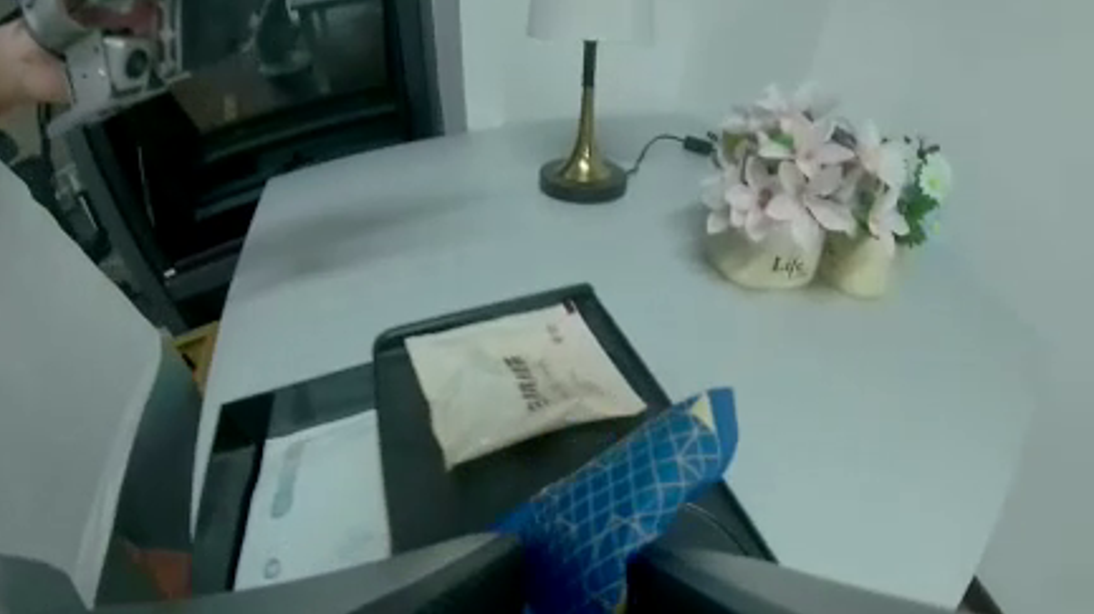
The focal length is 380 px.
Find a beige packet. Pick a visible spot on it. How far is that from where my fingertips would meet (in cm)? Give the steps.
Where the fingertips would meet: at (557, 534), depth ≈ 10.7 cm
Beige packet: at (514, 382), depth ≈ 18.0 cm
Forward = object depth - fingertip depth = 18.0 - 10.7 = 7.3 cm
Right of the fingertips ≈ -2.5 cm
Down from the fingertips ≈ -4.0 cm
Distance = √(forward² + right² + down²) = √(7.3² + (-2.5)² + (-4.0)²) = 8.7 cm
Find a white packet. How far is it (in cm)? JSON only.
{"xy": [317, 496], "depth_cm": 18.0}
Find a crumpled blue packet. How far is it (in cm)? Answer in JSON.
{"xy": [617, 549], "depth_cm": 9.2}
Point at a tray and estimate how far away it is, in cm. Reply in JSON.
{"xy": [420, 486], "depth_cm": 15.1}
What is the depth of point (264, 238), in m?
0.418
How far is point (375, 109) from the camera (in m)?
1.105
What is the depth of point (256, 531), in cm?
16.3
